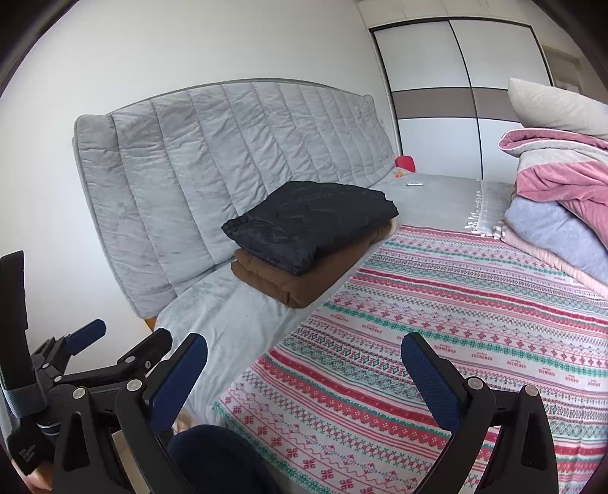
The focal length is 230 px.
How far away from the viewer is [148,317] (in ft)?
1.760

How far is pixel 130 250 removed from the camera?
0.479m

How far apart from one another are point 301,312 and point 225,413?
26.4cm

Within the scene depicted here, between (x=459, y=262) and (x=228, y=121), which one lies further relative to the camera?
(x=228, y=121)

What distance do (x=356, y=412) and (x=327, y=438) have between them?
0.055m

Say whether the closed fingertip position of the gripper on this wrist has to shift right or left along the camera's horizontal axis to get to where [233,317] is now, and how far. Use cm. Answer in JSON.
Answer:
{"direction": "left", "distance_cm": 16.2}

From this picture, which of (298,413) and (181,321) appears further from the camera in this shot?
(181,321)

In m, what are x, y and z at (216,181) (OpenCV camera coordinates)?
(-0.261, -0.250, 0.633)

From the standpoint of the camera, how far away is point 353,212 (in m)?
0.532

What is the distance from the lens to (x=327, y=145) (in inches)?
37.77

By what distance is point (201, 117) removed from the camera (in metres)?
0.559

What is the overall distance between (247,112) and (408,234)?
0.679 meters

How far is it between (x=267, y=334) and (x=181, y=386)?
38.7 cm

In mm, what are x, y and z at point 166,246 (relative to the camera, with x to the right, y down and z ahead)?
(-368, -54, 549)

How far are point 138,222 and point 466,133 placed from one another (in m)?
2.235

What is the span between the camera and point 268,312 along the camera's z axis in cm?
51.0

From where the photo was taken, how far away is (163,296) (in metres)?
0.558

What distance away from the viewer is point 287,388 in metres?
0.335

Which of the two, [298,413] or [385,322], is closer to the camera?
[298,413]

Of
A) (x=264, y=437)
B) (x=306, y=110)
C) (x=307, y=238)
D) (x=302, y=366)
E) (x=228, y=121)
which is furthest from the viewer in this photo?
(x=306, y=110)

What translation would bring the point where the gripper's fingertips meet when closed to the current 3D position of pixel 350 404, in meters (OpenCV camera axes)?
(0.064, 0.157, 0.156)

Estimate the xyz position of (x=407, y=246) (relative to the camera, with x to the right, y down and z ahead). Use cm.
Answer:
(29.9, -5.8, 63.8)

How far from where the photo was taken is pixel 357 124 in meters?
1.141

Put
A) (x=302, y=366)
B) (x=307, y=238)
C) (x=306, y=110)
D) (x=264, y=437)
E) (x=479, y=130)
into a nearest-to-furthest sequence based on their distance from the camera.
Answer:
1. (x=264, y=437)
2. (x=302, y=366)
3. (x=307, y=238)
4. (x=306, y=110)
5. (x=479, y=130)

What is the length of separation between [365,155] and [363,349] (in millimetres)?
1133

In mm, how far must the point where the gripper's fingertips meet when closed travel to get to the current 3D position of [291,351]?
302

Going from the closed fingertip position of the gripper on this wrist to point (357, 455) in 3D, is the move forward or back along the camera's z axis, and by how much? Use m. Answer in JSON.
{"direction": "forward", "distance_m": 0.086}
